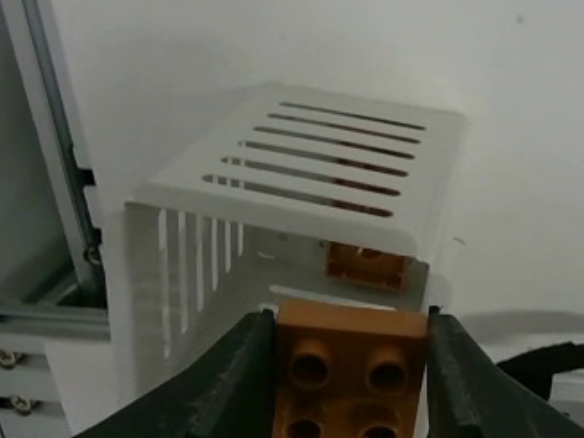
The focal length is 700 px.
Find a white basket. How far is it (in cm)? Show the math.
Position in the image: (299, 170)
Endpoints: (125, 260), (455, 161)
Span in the image = sqrt((455 - 125)^2 + (260 - 161)^2) = 345 px
True span ≈ 9.6 cm
Depth = focal length * true span / span in the image = 700 * 9.6 / 345 = 19.5 cm
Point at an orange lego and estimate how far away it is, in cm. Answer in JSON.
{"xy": [350, 362], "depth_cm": 13.5}
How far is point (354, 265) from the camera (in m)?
0.270
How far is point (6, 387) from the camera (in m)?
0.358
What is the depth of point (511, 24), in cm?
22.9
